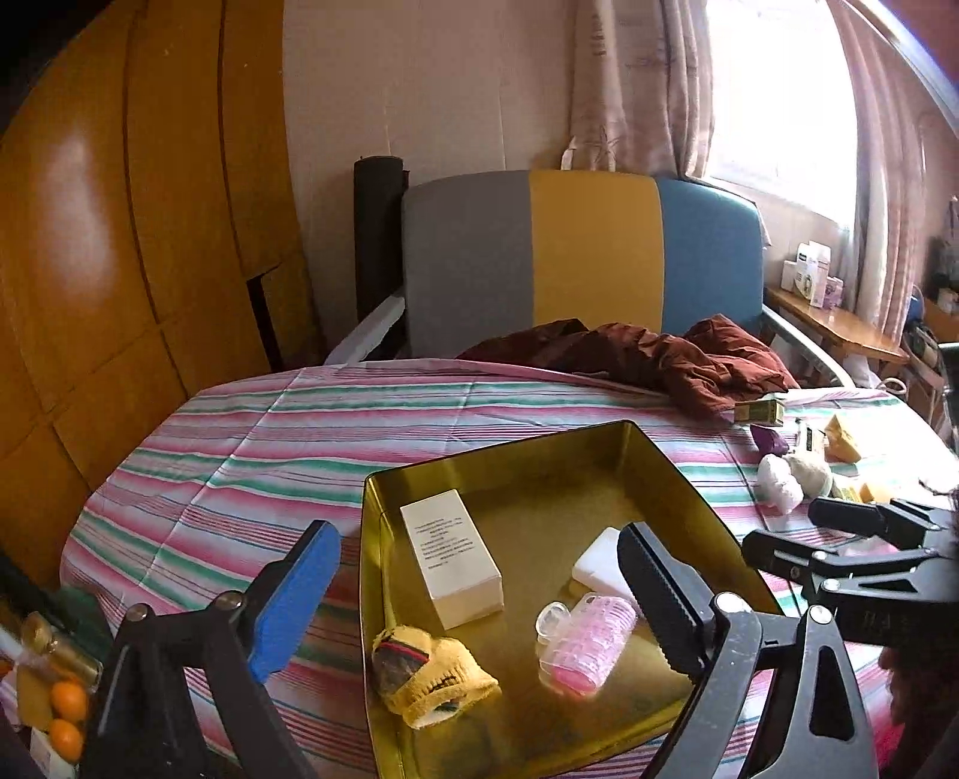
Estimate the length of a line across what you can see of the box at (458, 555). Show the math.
Real span ≈ 4.9 cm
Edge pixels: (420, 569), (485, 546)
Span in pixels = √((485 − 420)² + (569 − 546)²) = 69 px
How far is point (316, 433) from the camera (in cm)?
48.7
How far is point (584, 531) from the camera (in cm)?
32.0
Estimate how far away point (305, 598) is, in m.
0.087
